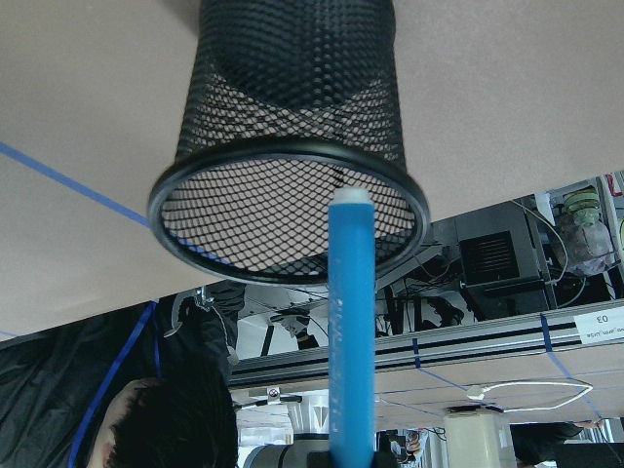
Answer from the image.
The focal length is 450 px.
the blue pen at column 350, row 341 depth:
13 centimeters.
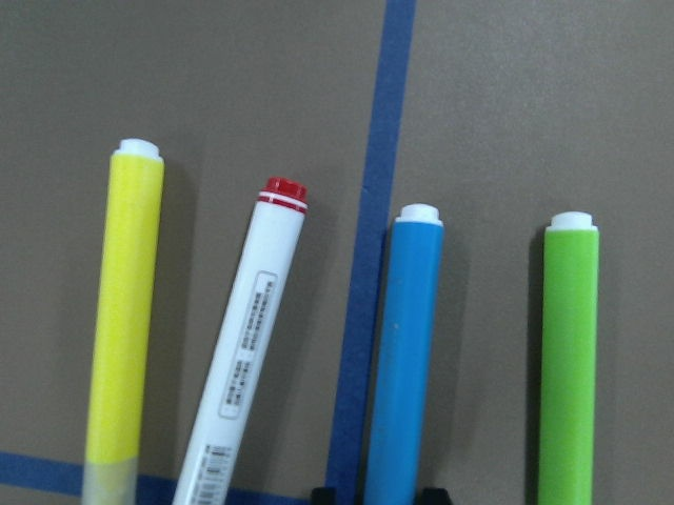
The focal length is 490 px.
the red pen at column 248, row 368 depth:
14 centimeters.
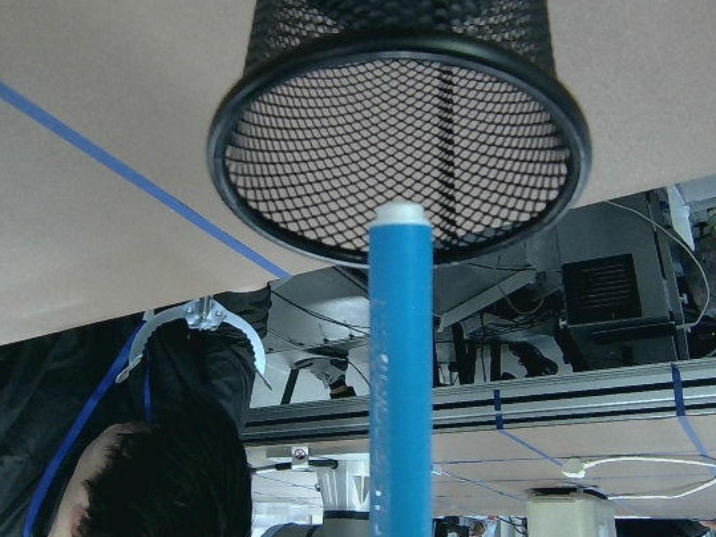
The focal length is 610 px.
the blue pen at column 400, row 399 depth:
13 centimeters.
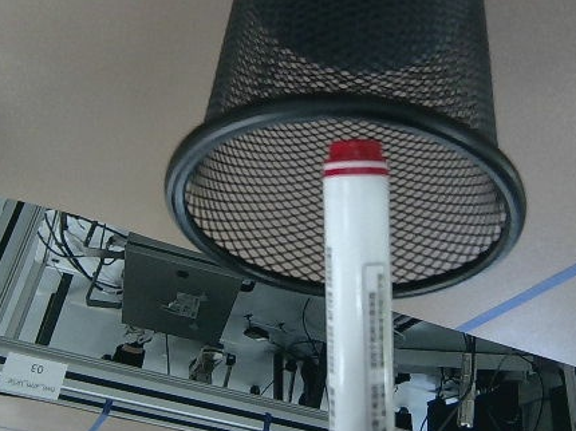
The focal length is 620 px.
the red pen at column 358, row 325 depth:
14 centimeters.
